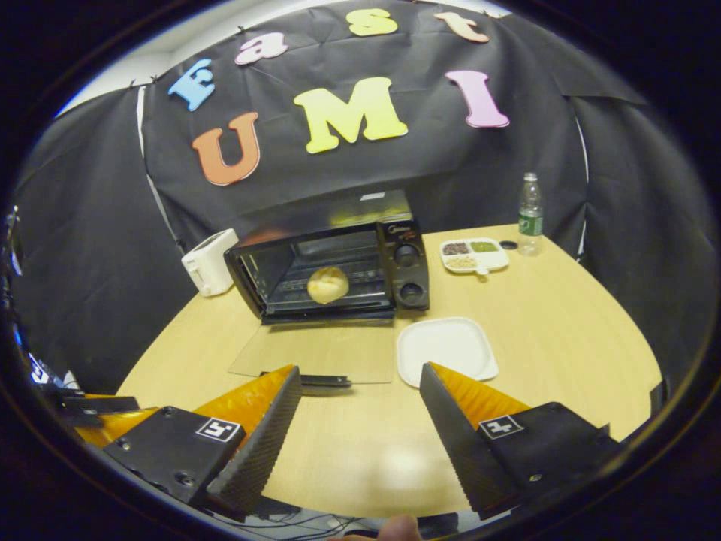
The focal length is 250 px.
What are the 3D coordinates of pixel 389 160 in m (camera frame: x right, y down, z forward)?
(0.100, -0.426, 0.737)

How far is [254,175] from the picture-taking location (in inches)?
30.65

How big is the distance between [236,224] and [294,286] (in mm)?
556

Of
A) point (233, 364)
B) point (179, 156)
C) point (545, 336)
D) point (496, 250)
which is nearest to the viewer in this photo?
point (545, 336)

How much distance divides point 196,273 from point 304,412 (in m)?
0.580

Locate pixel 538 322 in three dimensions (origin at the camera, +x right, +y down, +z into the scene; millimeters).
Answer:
(305, 99, 319)

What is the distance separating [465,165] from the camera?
699 mm

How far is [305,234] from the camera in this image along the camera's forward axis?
373 millimetres

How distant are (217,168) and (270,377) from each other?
0.977m

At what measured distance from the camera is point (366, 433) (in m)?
0.243

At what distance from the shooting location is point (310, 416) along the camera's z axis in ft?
0.918

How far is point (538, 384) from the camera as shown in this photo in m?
0.225

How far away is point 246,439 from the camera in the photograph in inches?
2.44

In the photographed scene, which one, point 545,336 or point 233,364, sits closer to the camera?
point 545,336

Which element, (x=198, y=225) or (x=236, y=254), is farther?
(x=198, y=225)

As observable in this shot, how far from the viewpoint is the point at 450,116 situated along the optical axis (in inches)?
24.16

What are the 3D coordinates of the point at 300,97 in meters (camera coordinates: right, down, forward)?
(-0.211, -0.714, 0.631)

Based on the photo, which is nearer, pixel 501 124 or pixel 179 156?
pixel 501 124

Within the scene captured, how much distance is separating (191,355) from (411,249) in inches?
22.02

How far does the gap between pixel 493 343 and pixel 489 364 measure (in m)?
0.050

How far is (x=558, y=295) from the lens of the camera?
1.143 feet

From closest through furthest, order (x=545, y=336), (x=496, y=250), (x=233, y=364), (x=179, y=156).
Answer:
(x=545, y=336) < (x=233, y=364) < (x=496, y=250) < (x=179, y=156)

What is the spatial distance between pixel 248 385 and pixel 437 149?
85.4cm
